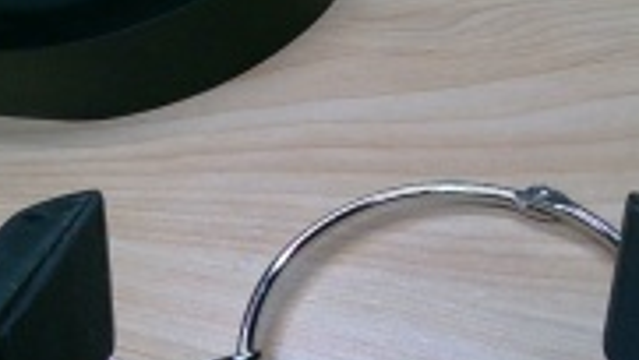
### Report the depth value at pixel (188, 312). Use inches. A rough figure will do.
7 in

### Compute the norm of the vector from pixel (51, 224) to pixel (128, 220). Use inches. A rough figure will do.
5 in

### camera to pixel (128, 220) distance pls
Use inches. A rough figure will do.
8 in

